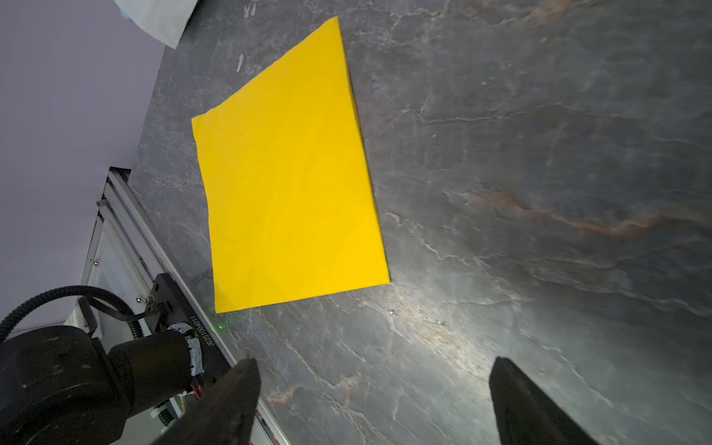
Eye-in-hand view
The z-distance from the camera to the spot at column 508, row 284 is 0.15 meters.
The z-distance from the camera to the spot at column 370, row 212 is 0.20 meters.
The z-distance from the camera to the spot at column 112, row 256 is 0.45 meters.
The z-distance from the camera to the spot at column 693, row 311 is 0.11 meters.
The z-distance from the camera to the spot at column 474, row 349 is 0.16 meters.
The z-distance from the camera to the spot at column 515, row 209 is 0.15 meters.
